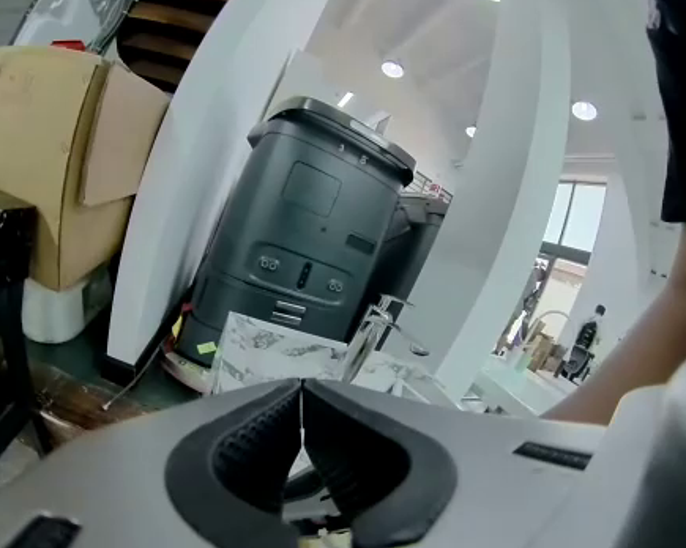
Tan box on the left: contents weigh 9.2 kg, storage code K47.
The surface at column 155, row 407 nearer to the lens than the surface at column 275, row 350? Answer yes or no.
no
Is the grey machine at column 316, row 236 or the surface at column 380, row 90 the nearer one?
the grey machine at column 316, row 236
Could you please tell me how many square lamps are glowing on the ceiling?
None; the ceiling lamps are round.
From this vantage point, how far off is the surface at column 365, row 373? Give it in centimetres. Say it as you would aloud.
forty-seven centimetres
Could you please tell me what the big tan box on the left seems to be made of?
It seems to be made of cardboard.
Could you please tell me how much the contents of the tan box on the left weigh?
9.2 kg
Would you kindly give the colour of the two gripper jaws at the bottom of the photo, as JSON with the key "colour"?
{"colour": "black"}
